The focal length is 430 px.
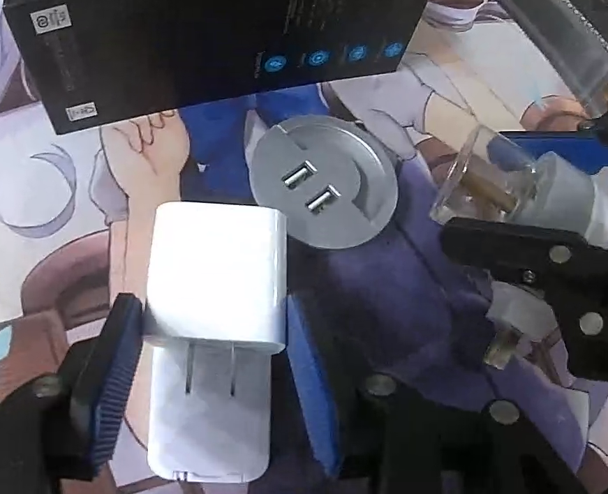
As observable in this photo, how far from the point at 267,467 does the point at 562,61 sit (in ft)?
1.082

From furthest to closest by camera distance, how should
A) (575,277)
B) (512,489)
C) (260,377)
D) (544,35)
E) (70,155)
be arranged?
1. (544,35)
2. (70,155)
3. (260,377)
4. (575,277)
5. (512,489)

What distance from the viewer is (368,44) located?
181mm

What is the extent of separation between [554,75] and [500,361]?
0.211 metres

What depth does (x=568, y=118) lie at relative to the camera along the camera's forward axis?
23.4 cm

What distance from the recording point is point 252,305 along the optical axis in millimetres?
120

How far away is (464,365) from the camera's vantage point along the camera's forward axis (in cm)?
15.9

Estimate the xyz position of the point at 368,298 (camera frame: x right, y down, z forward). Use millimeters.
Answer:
(25, 20, 161)

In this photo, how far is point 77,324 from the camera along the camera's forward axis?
133mm

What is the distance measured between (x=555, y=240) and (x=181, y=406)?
0.126 m

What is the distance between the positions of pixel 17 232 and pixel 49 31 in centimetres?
7.8

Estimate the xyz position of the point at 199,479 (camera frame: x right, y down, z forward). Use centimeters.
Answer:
(-2.9, 7.6, 12.1)

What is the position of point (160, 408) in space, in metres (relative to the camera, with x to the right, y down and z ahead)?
(-0.043, 0.053, 0.125)

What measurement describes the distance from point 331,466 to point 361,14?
0.165 meters

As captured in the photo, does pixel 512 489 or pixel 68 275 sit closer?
pixel 512 489

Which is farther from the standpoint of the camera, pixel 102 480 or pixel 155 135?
pixel 155 135

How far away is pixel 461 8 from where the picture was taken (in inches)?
9.96

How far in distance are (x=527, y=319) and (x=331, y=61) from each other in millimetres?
137

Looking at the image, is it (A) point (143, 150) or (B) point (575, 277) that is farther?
(A) point (143, 150)

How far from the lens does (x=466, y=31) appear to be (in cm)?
24.1

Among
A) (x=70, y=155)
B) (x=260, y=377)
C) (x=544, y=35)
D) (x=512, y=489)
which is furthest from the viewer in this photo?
(x=544, y=35)

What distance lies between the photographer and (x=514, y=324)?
143 mm

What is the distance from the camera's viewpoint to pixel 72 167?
15.3 cm
